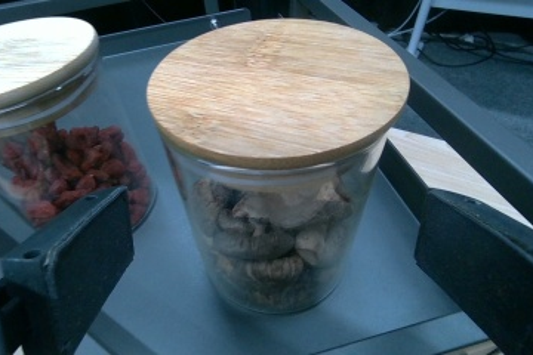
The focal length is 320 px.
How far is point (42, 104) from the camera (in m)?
0.104
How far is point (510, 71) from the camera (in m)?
1.457
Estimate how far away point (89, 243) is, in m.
0.070
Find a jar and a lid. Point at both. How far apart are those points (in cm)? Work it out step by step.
Jar: pixel (30, 120), depth ≈ 10.5 cm
Lid: pixel (277, 93), depth ≈ 7.9 cm
Offset across the image ≈ 7.8 cm
Depth offset = 10.5 - 7.9 = 2.6 cm
Distance = sqrt(offset across the image^2 + depth offset^2) = sqrt(7.8^2 + 2.6^2) = 8.2 cm
